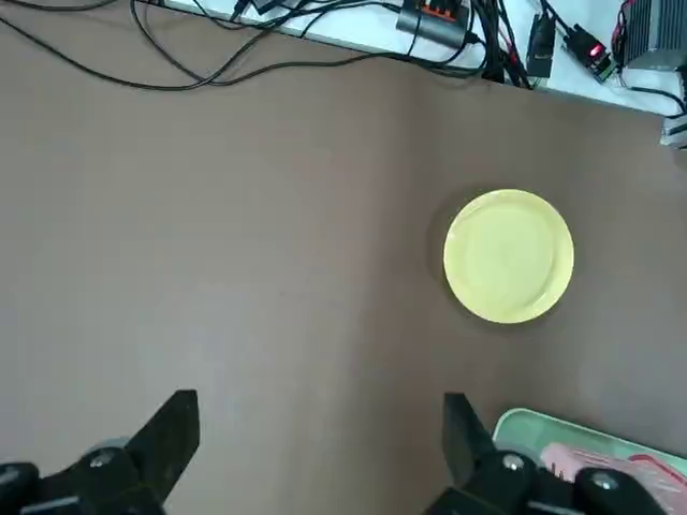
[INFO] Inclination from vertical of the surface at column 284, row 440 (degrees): 90 deg
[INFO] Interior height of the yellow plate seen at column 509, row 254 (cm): 1.3 centimetres
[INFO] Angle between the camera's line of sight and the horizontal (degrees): 87 deg
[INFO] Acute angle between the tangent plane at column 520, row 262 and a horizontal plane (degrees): 1 deg
